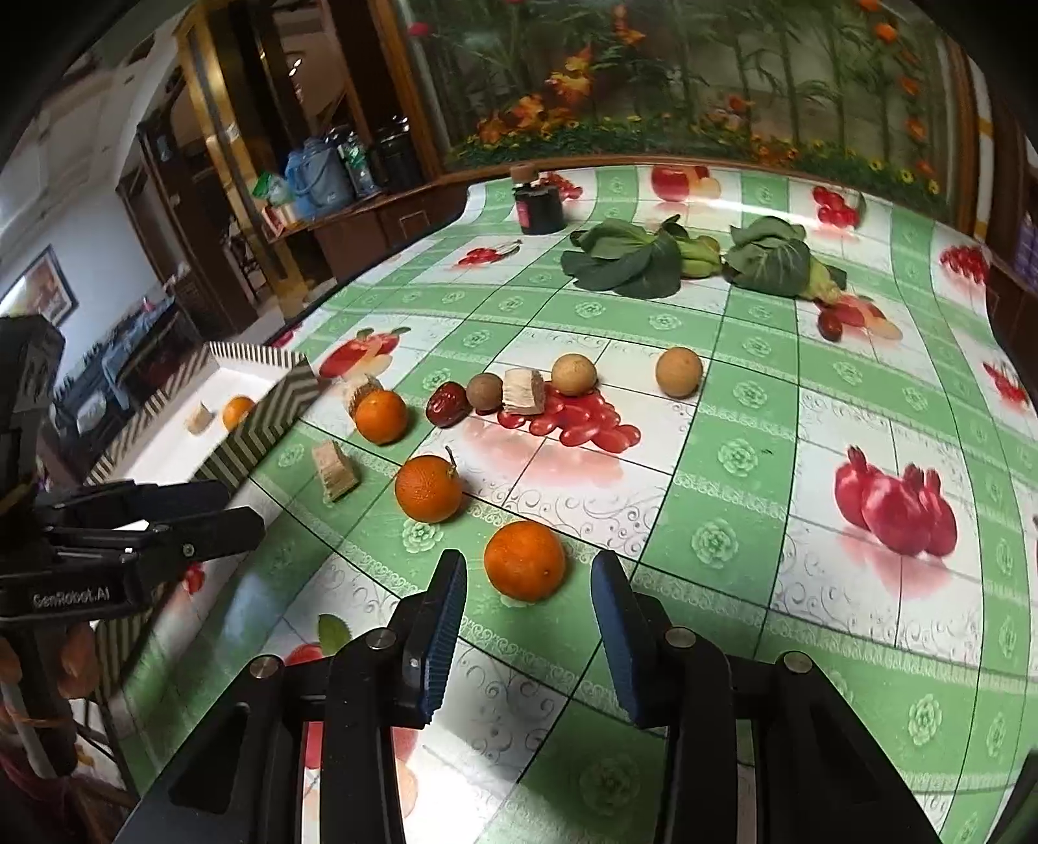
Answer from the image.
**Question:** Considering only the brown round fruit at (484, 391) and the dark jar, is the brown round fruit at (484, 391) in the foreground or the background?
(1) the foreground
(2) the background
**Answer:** 1

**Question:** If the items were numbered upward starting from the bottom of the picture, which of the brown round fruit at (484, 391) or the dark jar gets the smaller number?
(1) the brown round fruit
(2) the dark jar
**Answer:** 1

